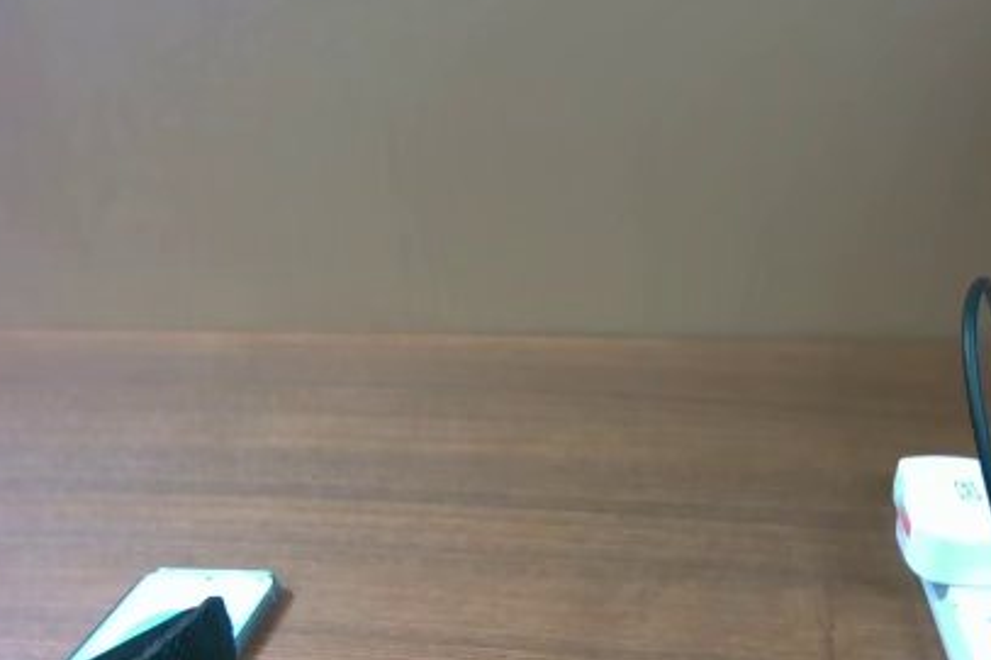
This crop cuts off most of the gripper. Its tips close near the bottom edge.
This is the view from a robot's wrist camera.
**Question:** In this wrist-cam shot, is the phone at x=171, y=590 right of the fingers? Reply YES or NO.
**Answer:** NO

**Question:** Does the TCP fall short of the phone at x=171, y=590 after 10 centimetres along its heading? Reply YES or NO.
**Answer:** YES

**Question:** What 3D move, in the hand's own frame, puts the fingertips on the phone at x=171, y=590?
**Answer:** left 21.1 centimetres / down 18.2 centimetres / forward 21.8 centimetres

